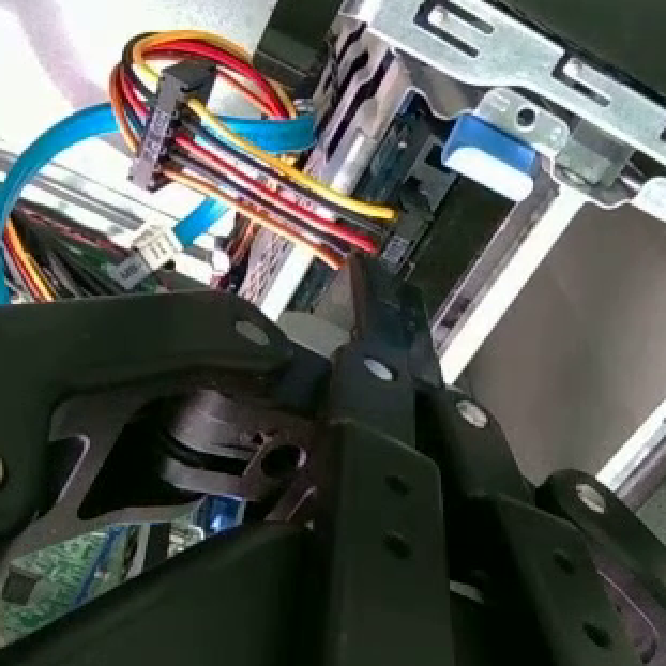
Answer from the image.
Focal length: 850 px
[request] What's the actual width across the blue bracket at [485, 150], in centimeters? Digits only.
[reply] 1.1
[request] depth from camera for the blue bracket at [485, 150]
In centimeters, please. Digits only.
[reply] 14.8
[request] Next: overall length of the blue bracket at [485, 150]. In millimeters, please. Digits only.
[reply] 17
